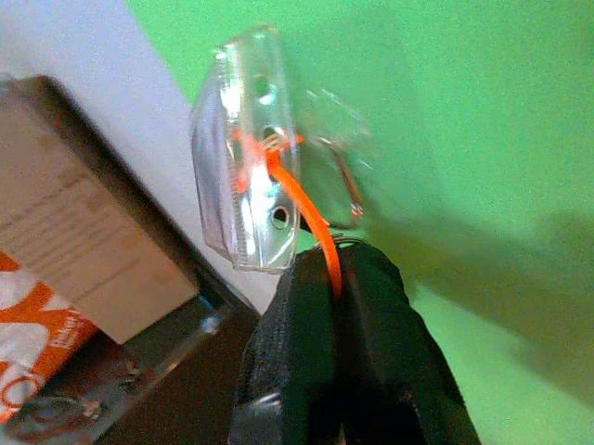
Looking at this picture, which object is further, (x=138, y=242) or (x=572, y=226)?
(x=138, y=242)

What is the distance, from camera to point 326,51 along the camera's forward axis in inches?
3.29

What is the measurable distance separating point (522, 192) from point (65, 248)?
1.995 feet

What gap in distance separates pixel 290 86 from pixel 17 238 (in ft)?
1.895

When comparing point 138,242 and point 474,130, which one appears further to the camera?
point 138,242

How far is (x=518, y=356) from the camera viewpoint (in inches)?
3.99

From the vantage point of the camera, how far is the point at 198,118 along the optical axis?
0.120m

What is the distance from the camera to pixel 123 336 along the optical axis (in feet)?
2.096

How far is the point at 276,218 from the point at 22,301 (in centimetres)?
67.3

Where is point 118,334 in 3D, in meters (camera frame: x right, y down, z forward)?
(-0.298, 0.192, 0.634)

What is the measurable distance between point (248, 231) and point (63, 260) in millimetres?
552

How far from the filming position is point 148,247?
58.3 cm

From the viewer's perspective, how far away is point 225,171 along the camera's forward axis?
0.357ft

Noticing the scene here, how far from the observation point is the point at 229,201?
111 millimetres

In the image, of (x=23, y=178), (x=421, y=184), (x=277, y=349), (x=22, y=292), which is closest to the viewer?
(x=277, y=349)

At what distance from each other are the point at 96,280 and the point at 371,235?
1.902 ft

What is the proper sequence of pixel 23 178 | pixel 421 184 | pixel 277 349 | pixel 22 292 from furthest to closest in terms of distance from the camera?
pixel 22 292, pixel 23 178, pixel 421 184, pixel 277 349

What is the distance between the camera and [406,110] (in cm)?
7.7

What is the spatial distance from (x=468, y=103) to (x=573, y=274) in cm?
3.9

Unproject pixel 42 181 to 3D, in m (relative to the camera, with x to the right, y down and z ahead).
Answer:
(-0.338, -0.051, 0.503)

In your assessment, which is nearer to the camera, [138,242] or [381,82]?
[381,82]

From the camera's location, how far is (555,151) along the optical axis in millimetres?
61

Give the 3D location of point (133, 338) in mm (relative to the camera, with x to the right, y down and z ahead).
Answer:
(-279, 205, 648)
